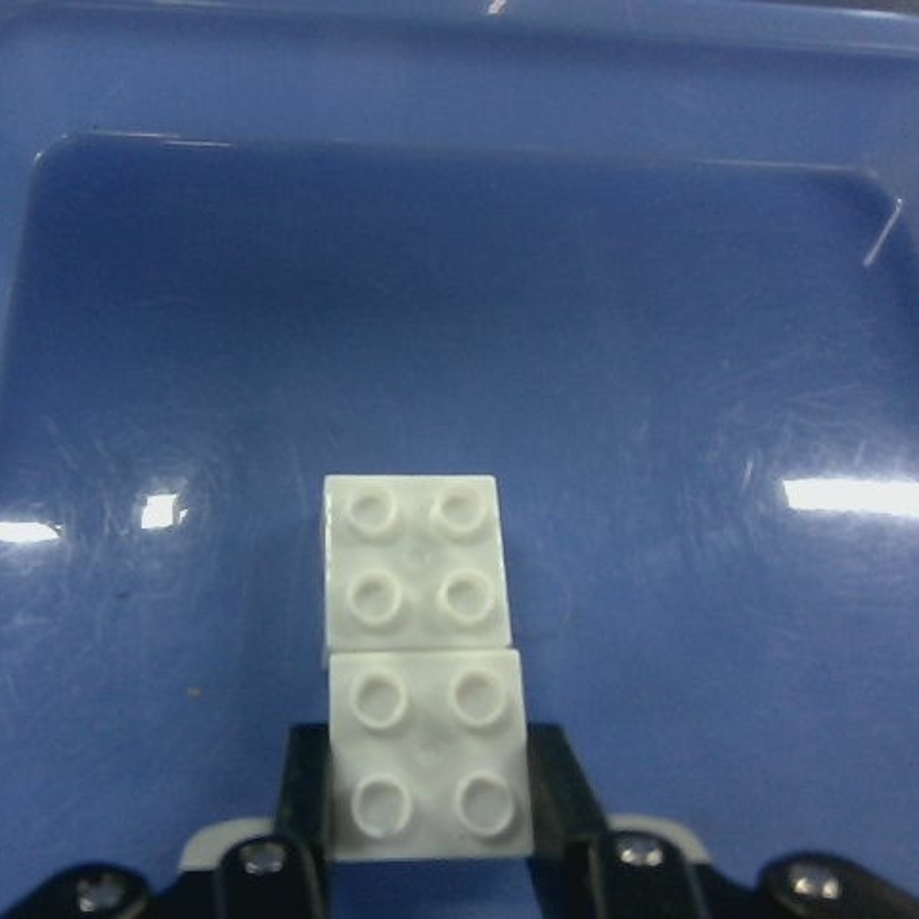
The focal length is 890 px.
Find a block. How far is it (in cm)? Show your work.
Pixel: (425, 722)
Edges: (427, 652), (432, 858)
Size in the image = √((432 - 427)² + (858 - 652)²) = 206 px
True size ≈ 3.2 cm
Distance from the camera = focal length × true size / size in the image = 890 × 3.2 / 206 = 13.8 cm
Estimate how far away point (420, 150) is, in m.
0.22
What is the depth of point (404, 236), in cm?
21.1
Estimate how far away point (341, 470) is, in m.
0.18
